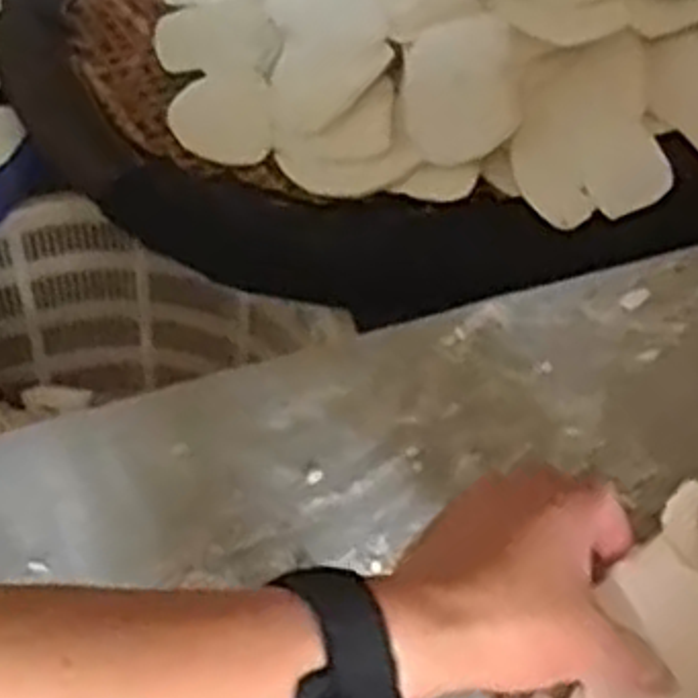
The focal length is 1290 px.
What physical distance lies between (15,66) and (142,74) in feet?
0.408

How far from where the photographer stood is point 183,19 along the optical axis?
4.276ft

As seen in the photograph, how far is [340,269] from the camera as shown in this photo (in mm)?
1143

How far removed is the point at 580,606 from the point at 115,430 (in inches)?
9.55

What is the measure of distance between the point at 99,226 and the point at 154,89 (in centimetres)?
15.0

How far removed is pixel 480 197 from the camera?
1115 millimetres

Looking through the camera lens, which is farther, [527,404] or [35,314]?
[35,314]

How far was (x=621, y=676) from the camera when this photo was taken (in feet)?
1.543

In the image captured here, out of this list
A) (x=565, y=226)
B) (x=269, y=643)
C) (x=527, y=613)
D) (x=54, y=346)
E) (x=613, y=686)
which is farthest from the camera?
(x=54, y=346)

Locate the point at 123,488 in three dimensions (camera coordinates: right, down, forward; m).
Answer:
(-0.101, 0.062, 0.579)

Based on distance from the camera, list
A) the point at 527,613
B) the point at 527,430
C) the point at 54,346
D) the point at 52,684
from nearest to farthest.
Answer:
the point at 52,684, the point at 527,613, the point at 527,430, the point at 54,346

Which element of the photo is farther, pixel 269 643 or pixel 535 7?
pixel 535 7

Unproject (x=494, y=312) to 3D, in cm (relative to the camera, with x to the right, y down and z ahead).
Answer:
(7.3, -1.9, 64.9)

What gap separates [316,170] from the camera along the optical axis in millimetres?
1143

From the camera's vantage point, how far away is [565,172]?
1111mm

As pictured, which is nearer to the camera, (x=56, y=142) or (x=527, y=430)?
(x=527, y=430)

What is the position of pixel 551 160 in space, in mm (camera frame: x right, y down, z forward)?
(175, -163, 1114)

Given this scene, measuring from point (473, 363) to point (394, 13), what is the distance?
0.599 meters

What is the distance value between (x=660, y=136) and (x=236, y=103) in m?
0.385

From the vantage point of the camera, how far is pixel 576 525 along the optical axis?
462 millimetres

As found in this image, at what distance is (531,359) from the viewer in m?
0.627

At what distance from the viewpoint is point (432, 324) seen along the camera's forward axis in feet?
2.097

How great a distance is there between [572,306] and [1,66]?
2.580ft
